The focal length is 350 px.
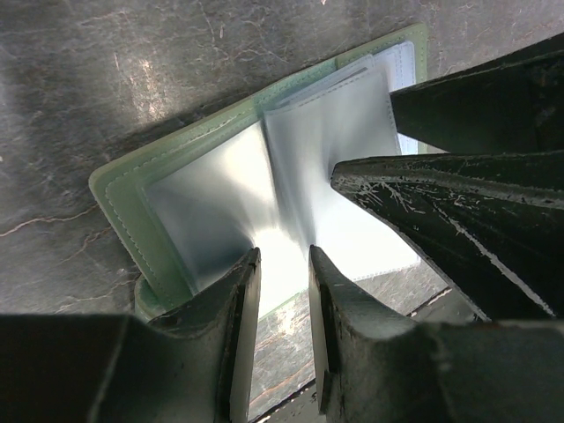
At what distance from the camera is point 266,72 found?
0.411 feet

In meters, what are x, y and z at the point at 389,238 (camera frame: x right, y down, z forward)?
(0.059, 0.015, 0.200)

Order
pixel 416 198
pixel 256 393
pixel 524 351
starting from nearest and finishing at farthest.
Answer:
pixel 524 351 → pixel 416 198 → pixel 256 393

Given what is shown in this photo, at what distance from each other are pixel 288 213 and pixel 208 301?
0.242 ft

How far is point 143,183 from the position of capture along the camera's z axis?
0.11 meters

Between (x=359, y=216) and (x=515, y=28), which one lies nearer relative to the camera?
(x=359, y=216)

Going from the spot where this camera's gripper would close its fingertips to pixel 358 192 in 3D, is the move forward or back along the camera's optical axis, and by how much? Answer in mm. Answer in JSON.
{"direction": "back", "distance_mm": 20}

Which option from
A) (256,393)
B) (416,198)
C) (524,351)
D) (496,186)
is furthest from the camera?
(256,393)

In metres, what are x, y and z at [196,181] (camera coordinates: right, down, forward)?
(-0.032, -0.011, 0.123)

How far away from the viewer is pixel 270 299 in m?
0.17

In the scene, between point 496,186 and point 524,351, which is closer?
point 524,351

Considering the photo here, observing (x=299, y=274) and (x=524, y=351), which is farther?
(x=299, y=274)

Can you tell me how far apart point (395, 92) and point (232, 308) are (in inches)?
4.43

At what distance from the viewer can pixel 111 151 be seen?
10.5 centimetres

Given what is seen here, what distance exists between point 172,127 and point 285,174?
0.05 meters

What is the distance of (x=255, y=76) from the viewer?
4.85 inches

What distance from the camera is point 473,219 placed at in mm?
104

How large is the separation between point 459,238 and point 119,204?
11.2cm

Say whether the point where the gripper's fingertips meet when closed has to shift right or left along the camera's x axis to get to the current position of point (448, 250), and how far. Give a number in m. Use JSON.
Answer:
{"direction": "right", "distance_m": 0.059}

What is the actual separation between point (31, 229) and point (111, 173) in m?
0.03

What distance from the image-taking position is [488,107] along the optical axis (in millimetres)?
121

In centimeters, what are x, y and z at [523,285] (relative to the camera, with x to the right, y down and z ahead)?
(6.8, 2.1, 9.8)

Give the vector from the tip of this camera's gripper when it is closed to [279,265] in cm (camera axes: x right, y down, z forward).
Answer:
(-0.2, 0.6, 1.7)

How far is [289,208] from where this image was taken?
154 millimetres

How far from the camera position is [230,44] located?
0.11 meters

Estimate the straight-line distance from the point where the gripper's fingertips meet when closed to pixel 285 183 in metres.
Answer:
0.03

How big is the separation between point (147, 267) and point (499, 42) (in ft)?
0.78
